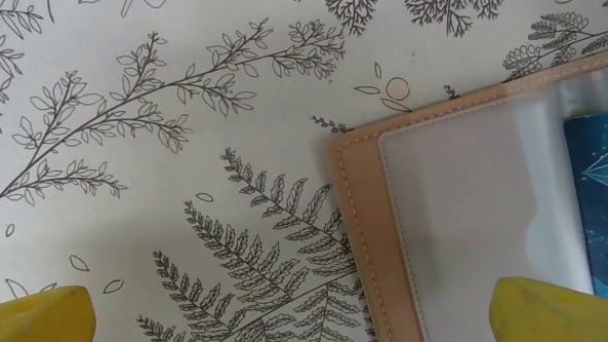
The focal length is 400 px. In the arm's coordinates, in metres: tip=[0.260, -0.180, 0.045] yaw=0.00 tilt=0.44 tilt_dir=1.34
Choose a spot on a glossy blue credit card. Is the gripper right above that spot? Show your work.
Glossy blue credit card: at (585, 131)
Where the gripper would land: (279, 263)
Gap right in the picture ~ 0.094 m
Gap up in the picture ~ 0.039 m
Picture right, in the arm's axes = (cos(yaw), sin(yaw)) = (cos(0.00), sin(0.00)) = (1.000, 0.000)
Picture up, in the arm's axes = (-sin(yaw), cos(yaw)) = (0.000, 1.000)
Move = gap right * picture right + gap up * picture up = 0.094 * (1.000, 0.000) + 0.039 * (0.000, 1.000) = (0.094, 0.039) m
Goal = tip + move = (0.260, -0.180) + (0.094, 0.039) = (0.354, -0.141) m
Length of the move = sqrt(0.094**2 + 0.039**2) = 0.102 m
Lined up (within 0.02 m)? 0.102 >= 0.02, so no
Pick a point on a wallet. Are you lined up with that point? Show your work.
Wallet: at (456, 193)
Where the gripper would land: (279, 263)
Gap right in the picture ~ 0.057 m
Gap up in the picture ~ 0.020 m
Picture right, in the arm's axes = (cos(yaw), sin(yaw)) = (cos(0.00), sin(0.00)) = (1.000, 0.000)
Picture up, in the arm's axes = (-sin(yaw), cos(yaw)) = (0.000, 1.000)
Move = gap right * picture right + gap up * picture up = 0.057 * (1.000, 0.000) + 0.020 * (0.000, 1.000) = (0.057, 0.020) m
Goal = tip + move = (0.260, -0.180) + (0.057, 0.020) = (0.317, -0.160) m
Length of the move = sqrt(0.057**2 + 0.020**2) = 0.060 m
Lined up (within 0.02 m)? 0.060 >= 0.02, so no
